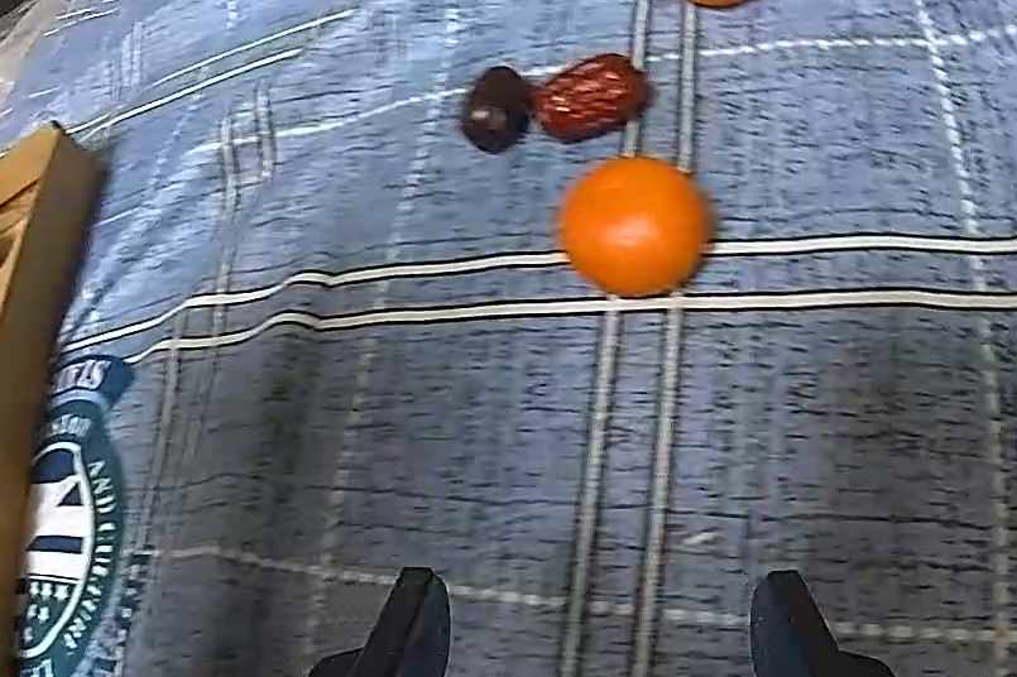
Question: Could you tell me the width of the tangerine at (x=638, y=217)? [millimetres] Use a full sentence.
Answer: The tangerine at (x=638, y=217) measures 34 millimetres across.

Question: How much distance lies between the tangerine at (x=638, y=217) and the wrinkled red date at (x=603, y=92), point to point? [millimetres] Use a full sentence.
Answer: The tangerine at (x=638, y=217) and the wrinkled red date at (x=603, y=92) sit about 53 millimetres from each other.

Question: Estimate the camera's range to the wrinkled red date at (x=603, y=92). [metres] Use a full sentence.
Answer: Looking through the camera, the wrinkled red date at (x=603, y=92) is about 0.199 metres away.

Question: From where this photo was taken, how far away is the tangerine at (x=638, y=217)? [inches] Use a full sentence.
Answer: The range from the camera to the tangerine at (x=638, y=217) is 6.6 inches.

